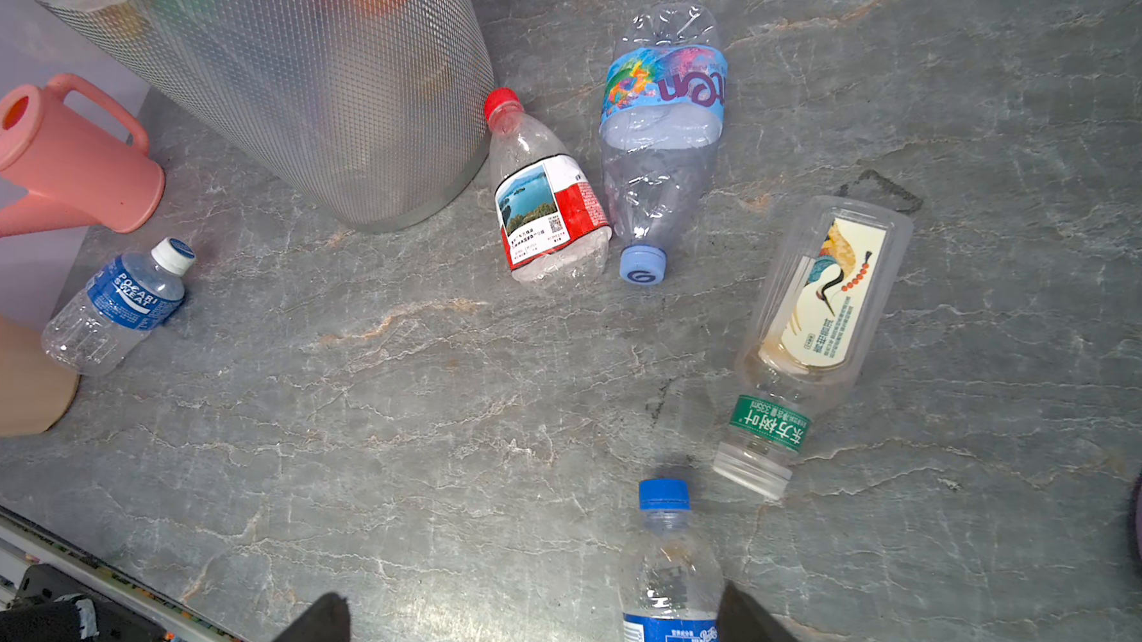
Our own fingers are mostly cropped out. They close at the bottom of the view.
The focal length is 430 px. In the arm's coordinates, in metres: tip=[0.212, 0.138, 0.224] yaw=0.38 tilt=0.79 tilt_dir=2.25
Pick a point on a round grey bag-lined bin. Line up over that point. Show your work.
Round grey bag-lined bin: pixel (395, 84)
Where the gripper would land: (619, 548)
Offset right in the picture ≈ -0.122 m
Offset up in the picture ≈ 0.276 m
Picture right, in the arm's axes = (cos(yaw), sin(yaw)) = (cos(0.38), sin(0.38)) = (0.929, 0.371)
Picture up, in the arm's axes = (-sin(yaw), cos(yaw)) = (-0.371, 0.929)
Move = offset right × picture right + offset up × picture up = -0.122 × (0.929, 0.371) + 0.276 × (-0.371, 0.929) = (-0.216, 0.211) m
Goal = tip + move = (0.212, 0.138) + (-0.216, 0.211) = (-0.004, 0.349) m
Distance to move = √((-0.216)² + 0.211²) = 0.302 m
Lined up already (within 0.02 m)? 0.302 ≥ 0.02, so no
